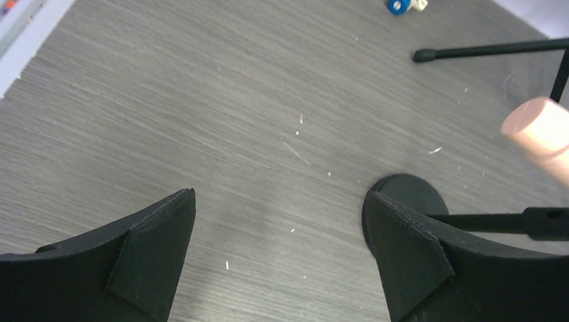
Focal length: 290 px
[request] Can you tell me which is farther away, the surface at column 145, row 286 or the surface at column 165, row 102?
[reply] The surface at column 165, row 102.
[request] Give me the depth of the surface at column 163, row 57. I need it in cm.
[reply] 28.0 cm.
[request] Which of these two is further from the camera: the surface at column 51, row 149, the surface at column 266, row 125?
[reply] The surface at column 266, row 125.
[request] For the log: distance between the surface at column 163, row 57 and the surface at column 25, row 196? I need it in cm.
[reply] 16.3 cm.
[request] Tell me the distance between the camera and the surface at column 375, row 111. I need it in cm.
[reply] 35.0 cm.
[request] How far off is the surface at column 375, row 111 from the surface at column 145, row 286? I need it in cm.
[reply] 31.6 cm.
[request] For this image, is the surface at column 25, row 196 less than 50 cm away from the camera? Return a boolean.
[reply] True
